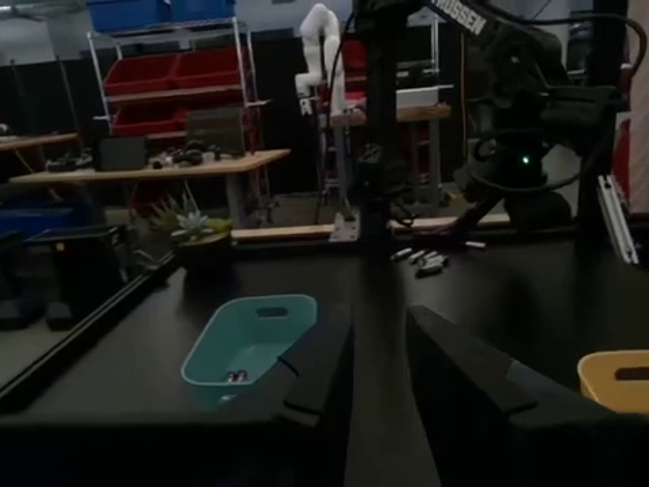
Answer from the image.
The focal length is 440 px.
Say the depth of point (648,321).
(a) 0.468 metres
(b) 0.320 metres
a

If I'm looking through this camera, how far away is point (636,183)?
(a) 2.655 metres
(b) 1.342 metres
b

Give me the depth of point (244,328).
(a) 0.488 metres
(b) 1.064 metres
a

How far is point (311,386) from where the picture was taken?
(a) 0.145 metres
(b) 0.066 metres
b

How far back from the lens is point (267,145)?
(a) 6.308 metres
(b) 3.651 metres
b

Which is farther out, point (338,282) or point (110,230)?
(a) point (110,230)
(b) point (338,282)
a

Length of the straight line joining point (267,145) and point (648,321)?
(a) 5.548 metres
(b) 3.410 metres
b

